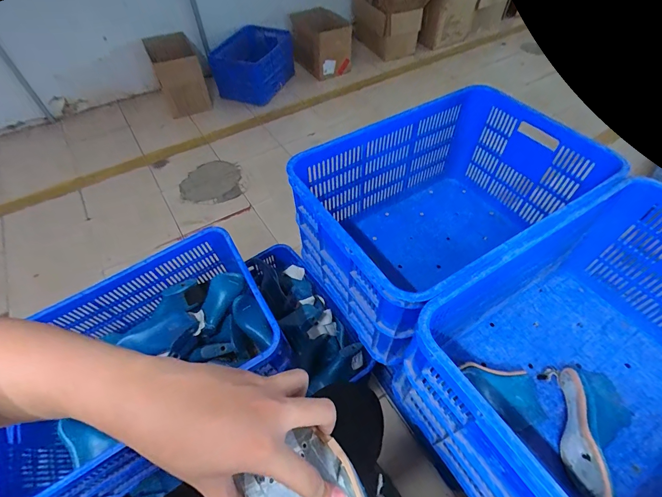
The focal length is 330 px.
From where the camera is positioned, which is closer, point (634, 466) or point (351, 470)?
point (351, 470)

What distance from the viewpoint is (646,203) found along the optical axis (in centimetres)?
70.3

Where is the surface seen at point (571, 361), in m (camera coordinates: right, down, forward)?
(0.554, 0.259, 0.765)

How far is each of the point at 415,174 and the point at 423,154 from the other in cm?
7.0

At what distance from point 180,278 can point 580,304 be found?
3.668ft

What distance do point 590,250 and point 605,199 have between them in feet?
0.77

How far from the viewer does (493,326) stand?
0.80 m

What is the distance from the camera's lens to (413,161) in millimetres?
970

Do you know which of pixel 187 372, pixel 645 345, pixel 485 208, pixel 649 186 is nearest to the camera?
pixel 187 372

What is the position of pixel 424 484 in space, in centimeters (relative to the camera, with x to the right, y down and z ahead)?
(32.6, 81.7, 115.4)

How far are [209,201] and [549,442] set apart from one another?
6.487ft

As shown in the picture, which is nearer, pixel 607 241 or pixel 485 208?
pixel 607 241

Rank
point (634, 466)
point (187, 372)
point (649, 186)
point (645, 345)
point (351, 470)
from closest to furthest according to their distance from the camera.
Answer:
1. point (187, 372)
2. point (351, 470)
3. point (634, 466)
4. point (649, 186)
5. point (645, 345)

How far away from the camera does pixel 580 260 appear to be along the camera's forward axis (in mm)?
842

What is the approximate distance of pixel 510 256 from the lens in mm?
553

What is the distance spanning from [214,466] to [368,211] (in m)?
0.85

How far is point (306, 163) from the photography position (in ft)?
2.41

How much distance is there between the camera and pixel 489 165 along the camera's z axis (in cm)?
100.3

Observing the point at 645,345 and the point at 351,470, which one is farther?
the point at 645,345

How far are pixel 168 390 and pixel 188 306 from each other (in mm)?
869

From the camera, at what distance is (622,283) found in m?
0.81

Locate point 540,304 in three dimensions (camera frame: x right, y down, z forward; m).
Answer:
(0.527, 0.141, 0.839)

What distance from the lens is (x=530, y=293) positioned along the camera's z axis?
853mm
